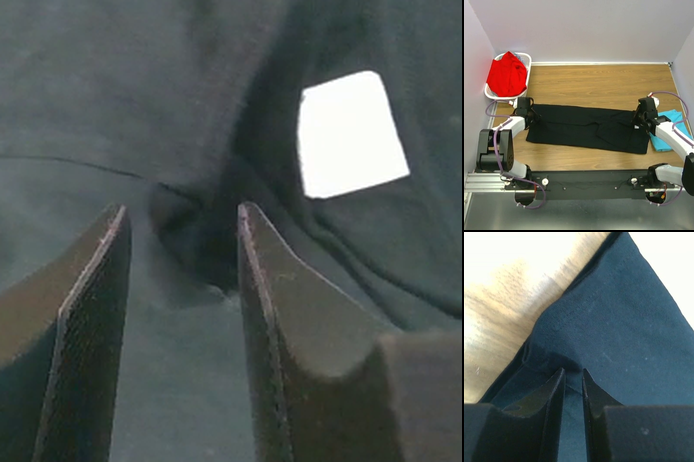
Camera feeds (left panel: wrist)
Q1. Compared to 1 centimetre, is the small square white label at pixel x=351, y=132 wider?
A1. yep

Q2. What's the distance from my viewpoint to the small square white label at pixel x=351, y=132 (centimetres)? Roughly is fine. Write numbers in words.
A2. nineteen centimetres

